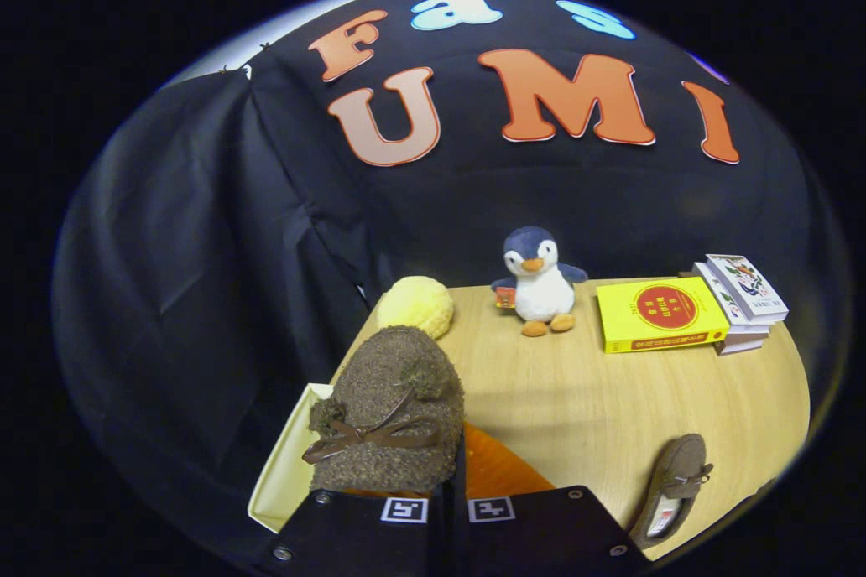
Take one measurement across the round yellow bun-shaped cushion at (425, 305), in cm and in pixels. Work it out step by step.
Actual span ≈ 14.6 cm
Endpoints: (382, 297), (452, 311)
Apparent span = √((452 − 382)² + (311 − 297)²) = 71 px
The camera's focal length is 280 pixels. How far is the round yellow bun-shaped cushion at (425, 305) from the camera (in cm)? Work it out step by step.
Distance = focal length × actual span ÷ apparent span = 280 × 14.6 ÷ 71 = 57.6 cm
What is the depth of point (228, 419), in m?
0.580
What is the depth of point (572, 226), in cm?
61.9
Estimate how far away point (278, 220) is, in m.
0.714
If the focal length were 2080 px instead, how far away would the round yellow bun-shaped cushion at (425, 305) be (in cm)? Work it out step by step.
Distance = focal length × actual span ÷ apparent span = 2080 × 14.6 ÷ 71 = 427.7 cm
